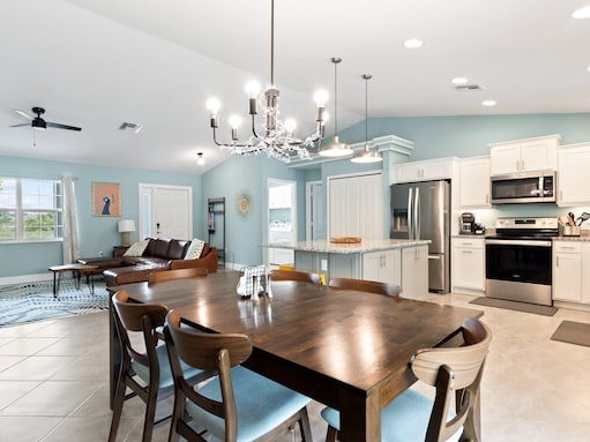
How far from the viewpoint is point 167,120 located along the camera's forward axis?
6.02 meters

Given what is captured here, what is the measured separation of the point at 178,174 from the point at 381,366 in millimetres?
8484

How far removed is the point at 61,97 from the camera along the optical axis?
4.68 m

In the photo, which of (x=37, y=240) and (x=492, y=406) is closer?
(x=492, y=406)

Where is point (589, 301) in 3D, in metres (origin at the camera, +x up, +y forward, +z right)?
(-0.99, 4.47, 3.55)

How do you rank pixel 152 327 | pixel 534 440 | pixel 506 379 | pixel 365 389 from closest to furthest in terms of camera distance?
1. pixel 365 389
2. pixel 152 327
3. pixel 534 440
4. pixel 506 379

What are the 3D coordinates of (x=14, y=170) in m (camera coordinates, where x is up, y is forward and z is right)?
(0.95, 6.44, -5.26)

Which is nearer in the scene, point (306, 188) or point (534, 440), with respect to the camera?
point (534, 440)

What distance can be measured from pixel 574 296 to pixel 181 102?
6.01 meters

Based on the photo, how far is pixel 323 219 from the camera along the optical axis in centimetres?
836

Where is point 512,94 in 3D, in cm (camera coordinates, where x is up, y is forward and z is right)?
(150, 439, 256)

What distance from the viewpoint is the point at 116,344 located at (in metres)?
2.10

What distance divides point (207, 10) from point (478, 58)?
2512 millimetres

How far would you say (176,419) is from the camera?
1.38 meters

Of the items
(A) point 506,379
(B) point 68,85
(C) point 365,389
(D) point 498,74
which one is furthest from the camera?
(B) point 68,85

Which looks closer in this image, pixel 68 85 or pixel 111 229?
pixel 68 85

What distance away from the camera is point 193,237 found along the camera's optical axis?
901cm

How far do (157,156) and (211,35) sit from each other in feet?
14.5

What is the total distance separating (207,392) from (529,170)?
5.21 meters

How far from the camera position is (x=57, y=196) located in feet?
23.0

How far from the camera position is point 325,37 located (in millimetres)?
3435

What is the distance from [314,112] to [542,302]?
4.54m

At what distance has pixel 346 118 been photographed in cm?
688
